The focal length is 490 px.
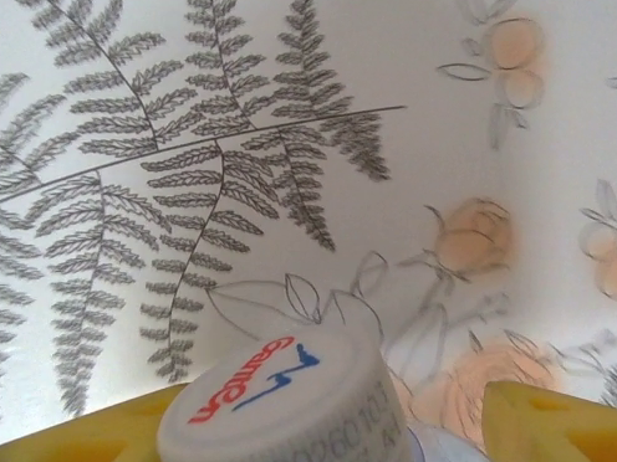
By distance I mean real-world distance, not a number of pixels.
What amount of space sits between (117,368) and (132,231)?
0.100 feet

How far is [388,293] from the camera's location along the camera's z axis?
0.360ft

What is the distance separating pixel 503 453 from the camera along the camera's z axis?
8.0 centimetres

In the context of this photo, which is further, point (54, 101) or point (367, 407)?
point (54, 101)

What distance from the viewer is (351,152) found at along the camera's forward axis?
0.105m

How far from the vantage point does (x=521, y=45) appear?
10.3cm

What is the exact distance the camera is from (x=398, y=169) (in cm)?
10.6

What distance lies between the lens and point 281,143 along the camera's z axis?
0.104 metres

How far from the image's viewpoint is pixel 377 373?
7.4cm

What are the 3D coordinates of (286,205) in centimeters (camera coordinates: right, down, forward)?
(-0.5, -0.6, 10.6)

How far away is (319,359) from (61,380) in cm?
6.3

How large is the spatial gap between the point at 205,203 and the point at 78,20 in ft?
0.143

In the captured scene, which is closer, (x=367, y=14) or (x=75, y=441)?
(x=75, y=441)

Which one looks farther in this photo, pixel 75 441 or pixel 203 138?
pixel 203 138

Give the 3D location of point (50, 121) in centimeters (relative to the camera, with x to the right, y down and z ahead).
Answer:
(-5.2, -2.2, 10.1)

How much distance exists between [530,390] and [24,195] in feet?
0.344

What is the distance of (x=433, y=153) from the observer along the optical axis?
106 mm

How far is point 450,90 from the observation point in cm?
10.4

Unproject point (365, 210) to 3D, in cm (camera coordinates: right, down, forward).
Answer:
(1.3, -0.5, 10.7)

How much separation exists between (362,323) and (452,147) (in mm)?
45

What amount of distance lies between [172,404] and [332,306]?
0.041 m
